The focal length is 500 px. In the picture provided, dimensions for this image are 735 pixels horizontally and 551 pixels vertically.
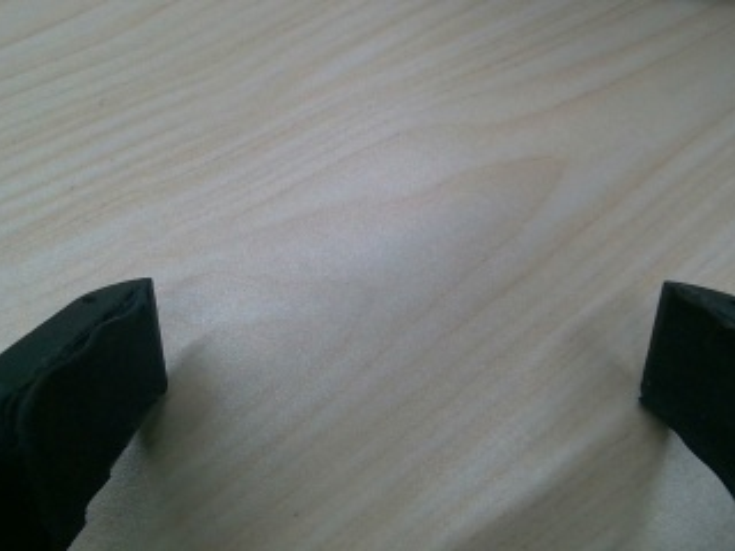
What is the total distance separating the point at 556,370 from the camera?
3.87 inches

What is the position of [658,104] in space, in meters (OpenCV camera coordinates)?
(0.075, -0.044, 0.129)

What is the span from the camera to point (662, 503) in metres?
0.088

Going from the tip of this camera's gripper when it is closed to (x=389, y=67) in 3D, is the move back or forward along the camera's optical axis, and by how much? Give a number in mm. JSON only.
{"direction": "forward", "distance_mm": 20}

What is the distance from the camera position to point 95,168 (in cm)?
11.9

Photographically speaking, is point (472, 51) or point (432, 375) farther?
point (472, 51)

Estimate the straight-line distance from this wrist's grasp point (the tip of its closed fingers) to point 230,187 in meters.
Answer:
0.049

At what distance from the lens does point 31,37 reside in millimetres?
139

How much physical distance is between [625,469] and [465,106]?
0.090 metres

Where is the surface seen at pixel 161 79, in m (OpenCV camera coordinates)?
(-0.055, -0.053, 0.132)

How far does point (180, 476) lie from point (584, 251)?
94mm

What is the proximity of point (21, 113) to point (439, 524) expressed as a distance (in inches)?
5.46

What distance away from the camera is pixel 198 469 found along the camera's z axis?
90 millimetres

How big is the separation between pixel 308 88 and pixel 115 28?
0.202ft

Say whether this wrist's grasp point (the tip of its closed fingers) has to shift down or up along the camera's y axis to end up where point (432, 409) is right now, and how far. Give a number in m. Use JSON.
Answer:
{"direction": "down", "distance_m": 0.018}

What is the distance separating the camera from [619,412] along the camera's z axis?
95 millimetres

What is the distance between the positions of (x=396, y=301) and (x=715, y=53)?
116 mm

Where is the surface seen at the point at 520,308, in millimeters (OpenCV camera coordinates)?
(32, 7, 104)

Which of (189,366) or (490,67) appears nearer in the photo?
(189,366)

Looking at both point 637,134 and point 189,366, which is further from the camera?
point 637,134

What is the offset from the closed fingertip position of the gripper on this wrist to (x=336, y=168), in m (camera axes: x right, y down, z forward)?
(-0.015, -0.033, 0.006)

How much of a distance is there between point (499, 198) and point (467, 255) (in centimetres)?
1.7

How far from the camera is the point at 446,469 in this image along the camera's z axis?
9.0 centimetres

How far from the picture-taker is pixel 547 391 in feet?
0.316

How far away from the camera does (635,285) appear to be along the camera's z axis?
10.6cm
